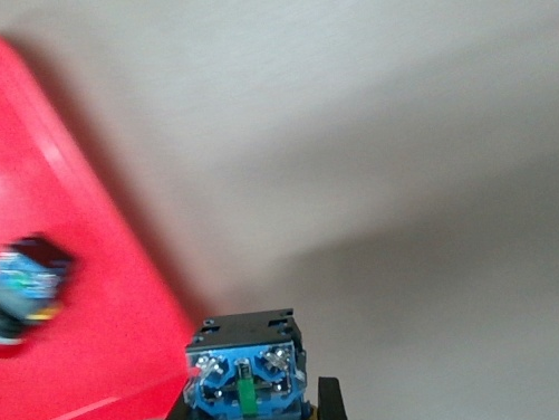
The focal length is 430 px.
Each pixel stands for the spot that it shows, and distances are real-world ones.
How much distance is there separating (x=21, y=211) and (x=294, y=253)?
0.572ft

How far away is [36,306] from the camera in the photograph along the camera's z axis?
0.264 m

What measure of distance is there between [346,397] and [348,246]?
111mm

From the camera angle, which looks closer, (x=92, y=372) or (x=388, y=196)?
(x=388, y=196)

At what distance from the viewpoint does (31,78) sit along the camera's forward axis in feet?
0.750

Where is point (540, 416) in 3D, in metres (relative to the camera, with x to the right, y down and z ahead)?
(0.176, 0.138, 0.276)

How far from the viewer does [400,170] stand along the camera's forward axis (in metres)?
0.245

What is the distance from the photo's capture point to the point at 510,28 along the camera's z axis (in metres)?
0.220

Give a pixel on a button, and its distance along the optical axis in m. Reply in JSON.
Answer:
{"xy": [247, 390], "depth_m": 0.126}

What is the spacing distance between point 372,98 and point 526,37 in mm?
81

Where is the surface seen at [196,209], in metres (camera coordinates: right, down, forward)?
(-0.050, 0.000, 0.265)

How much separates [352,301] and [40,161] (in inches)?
8.23

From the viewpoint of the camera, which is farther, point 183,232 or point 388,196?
point 183,232

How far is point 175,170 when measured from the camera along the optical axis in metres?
0.260

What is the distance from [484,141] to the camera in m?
0.235

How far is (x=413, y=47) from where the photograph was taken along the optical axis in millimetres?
227

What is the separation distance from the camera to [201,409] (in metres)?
0.129

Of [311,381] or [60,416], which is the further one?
[60,416]
